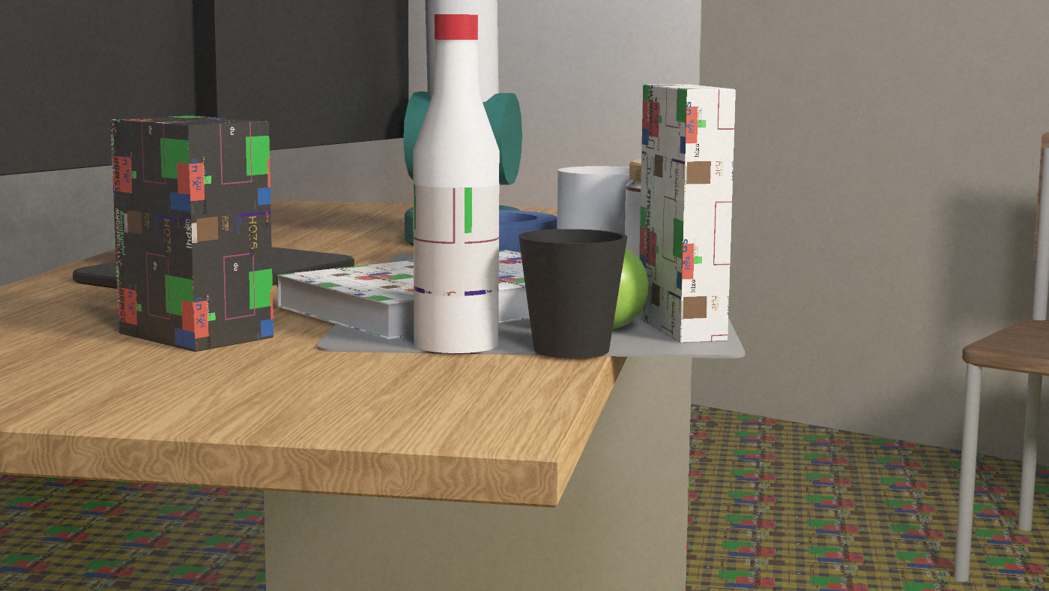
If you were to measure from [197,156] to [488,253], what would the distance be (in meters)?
0.211

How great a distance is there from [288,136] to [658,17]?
60.1 cm

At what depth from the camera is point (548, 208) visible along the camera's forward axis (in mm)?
1914

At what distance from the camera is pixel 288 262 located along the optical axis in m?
1.388

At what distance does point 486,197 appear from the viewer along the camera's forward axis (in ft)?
3.390

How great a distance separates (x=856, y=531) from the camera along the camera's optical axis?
10.563ft

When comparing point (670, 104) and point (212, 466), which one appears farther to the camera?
point (670, 104)

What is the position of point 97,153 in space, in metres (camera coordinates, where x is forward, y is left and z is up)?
(1.242, 0.353, 0.117)

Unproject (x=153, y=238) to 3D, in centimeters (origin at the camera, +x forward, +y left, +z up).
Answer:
(106.6, 26.3, 4.1)

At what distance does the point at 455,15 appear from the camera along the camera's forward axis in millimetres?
1018

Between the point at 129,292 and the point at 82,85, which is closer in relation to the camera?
the point at 129,292

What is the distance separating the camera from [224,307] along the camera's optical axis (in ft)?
3.492

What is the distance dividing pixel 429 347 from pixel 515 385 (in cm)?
11.0

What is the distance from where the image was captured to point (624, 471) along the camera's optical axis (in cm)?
196.3

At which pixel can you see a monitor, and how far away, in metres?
(198, 71), 1.324 metres

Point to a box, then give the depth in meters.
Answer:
(192, 230), 1.036 meters

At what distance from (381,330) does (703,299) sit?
234 mm

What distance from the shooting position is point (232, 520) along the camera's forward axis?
3257 millimetres

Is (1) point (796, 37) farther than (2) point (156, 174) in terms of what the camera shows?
Yes
